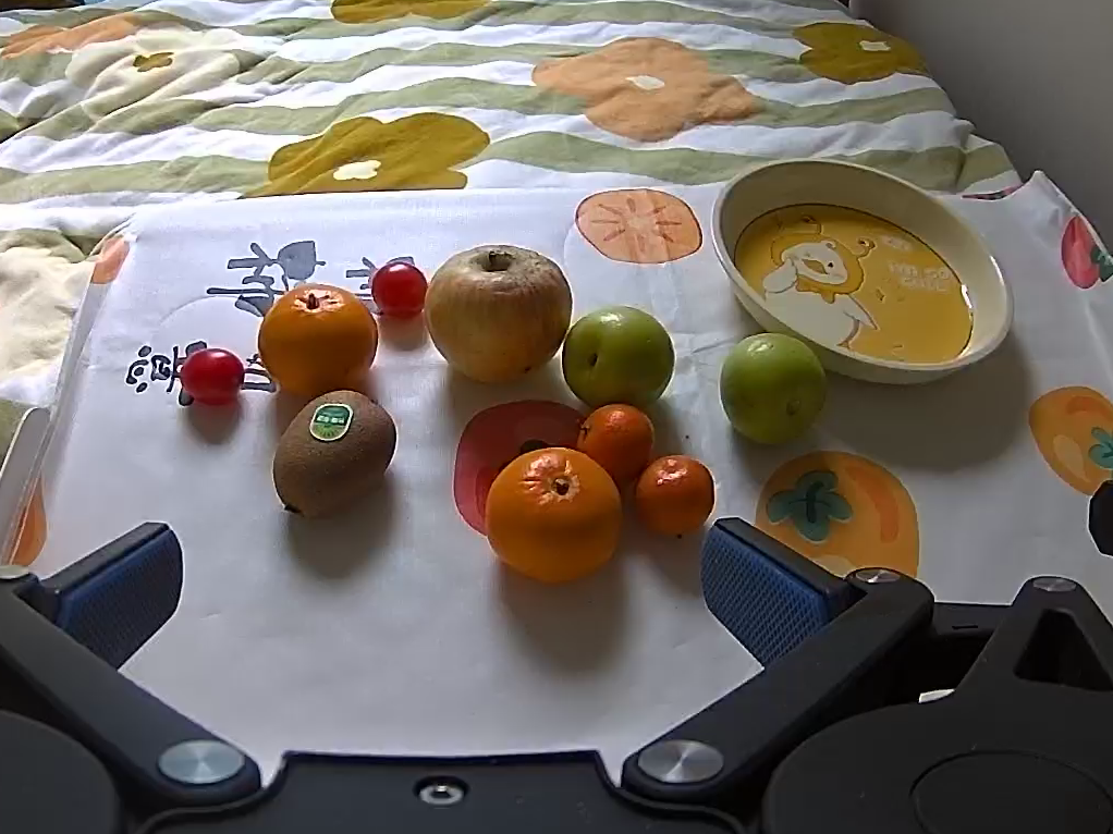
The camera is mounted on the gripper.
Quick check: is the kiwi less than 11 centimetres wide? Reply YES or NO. YES
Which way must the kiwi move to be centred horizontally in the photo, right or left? right
